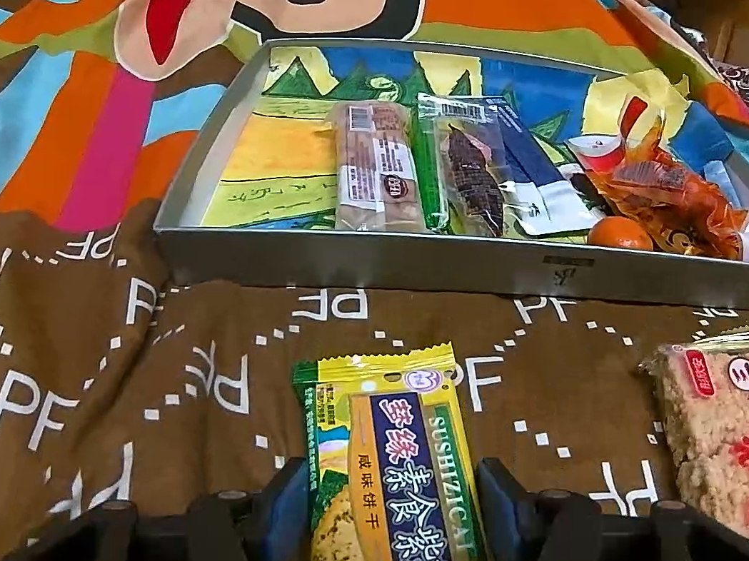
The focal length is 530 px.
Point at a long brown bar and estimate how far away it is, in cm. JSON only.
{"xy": [375, 165], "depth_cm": 25.2}
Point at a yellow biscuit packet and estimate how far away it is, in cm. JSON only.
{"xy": [393, 480], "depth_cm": 14.2}
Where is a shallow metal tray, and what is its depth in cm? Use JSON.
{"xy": [460, 273], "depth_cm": 22.7}
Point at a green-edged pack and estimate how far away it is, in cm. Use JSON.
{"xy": [464, 169], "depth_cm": 27.5}
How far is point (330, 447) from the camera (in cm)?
15.0
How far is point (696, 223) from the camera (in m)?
0.238
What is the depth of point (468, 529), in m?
0.134
